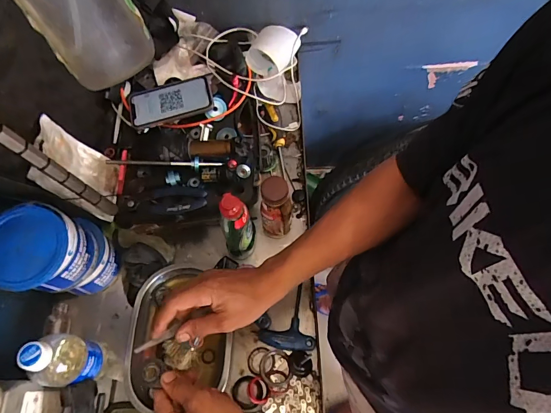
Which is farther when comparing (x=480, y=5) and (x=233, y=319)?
(x=480, y=5)

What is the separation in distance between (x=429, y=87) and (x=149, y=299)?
2.897 feet

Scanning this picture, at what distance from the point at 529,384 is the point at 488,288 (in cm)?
6.3

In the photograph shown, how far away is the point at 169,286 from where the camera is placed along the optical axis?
0.598 metres

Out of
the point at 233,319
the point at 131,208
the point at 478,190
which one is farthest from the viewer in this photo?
the point at 131,208

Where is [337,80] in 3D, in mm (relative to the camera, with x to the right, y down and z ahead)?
(158, -320, 914)

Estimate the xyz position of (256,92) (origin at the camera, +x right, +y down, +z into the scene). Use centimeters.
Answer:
(-4.0, -24.3, 76.4)

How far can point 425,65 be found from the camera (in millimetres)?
918

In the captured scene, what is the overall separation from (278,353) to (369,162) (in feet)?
2.196

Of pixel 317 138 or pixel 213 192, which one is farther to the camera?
pixel 317 138

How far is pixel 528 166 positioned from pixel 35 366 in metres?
0.514

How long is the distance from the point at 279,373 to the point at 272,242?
0.212 metres

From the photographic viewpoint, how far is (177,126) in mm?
659

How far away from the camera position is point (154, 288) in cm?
58.1

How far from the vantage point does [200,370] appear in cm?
53.8

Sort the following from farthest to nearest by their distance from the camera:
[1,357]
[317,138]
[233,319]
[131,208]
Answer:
1. [317,138]
2. [131,208]
3. [1,357]
4. [233,319]

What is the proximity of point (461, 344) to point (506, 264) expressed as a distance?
0.090 metres

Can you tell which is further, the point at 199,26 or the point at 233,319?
the point at 199,26

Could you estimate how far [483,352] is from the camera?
0.271 m

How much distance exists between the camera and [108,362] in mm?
554

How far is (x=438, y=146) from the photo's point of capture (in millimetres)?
375

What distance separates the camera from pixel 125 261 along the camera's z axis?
0.569 metres

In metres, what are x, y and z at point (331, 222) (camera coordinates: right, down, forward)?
(0.071, 0.021, 0.462)
